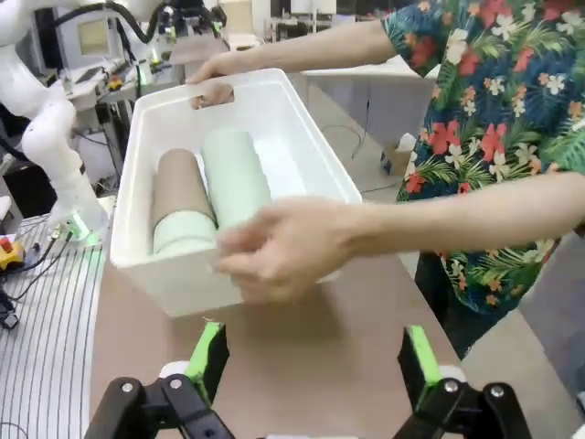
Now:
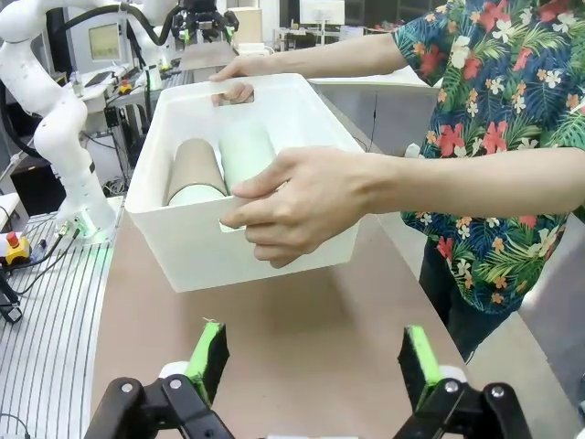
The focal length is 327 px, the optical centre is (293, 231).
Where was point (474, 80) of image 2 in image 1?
[471, 78]
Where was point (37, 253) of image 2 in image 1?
[31, 257]
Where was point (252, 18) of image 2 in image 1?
[242, 10]
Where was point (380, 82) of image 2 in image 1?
[370, 73]
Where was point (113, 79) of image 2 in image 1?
[104, 74]
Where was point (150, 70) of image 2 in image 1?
[140, 65]
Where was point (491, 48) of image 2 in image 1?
[490, 46]
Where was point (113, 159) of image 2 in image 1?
[106, 156]
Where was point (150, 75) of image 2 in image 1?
[140, 70]
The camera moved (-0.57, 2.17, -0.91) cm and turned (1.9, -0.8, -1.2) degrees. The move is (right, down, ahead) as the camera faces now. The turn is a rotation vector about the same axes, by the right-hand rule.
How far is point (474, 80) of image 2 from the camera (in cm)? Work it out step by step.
In image 1: (471, 78)
Lens distortion: too large to triangulate
Depth by eye ≈ 45.0 cm
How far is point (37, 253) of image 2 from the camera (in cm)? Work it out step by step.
In image 1: (31, 257)
Lens distortion: too large to triangulate
Depth by eye ≈ 80.9 cm
